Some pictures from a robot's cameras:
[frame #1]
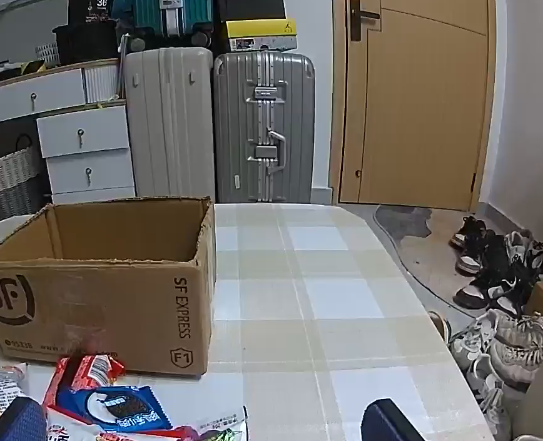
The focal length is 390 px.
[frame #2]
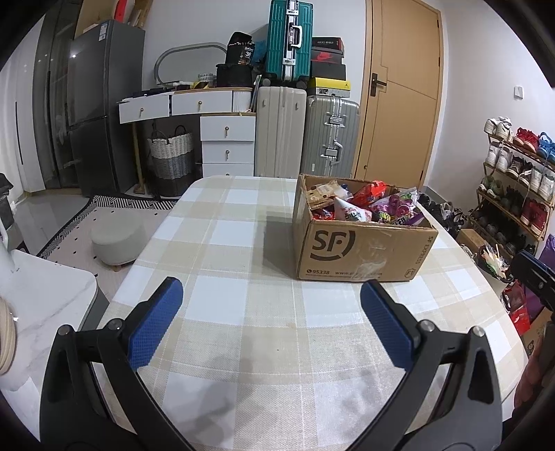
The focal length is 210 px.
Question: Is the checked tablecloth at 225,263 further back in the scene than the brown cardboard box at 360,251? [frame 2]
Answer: yep

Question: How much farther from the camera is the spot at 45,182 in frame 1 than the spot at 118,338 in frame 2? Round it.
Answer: 1.6 meters

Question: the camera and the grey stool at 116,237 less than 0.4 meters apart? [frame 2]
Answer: nope

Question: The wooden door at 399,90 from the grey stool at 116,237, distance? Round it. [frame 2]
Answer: 3.0 meters

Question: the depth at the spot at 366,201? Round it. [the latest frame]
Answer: 0.4 meters

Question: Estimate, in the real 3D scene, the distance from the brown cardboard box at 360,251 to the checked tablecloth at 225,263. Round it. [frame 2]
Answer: 0.2 meters

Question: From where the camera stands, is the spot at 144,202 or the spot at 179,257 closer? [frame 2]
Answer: the spot at 179,257

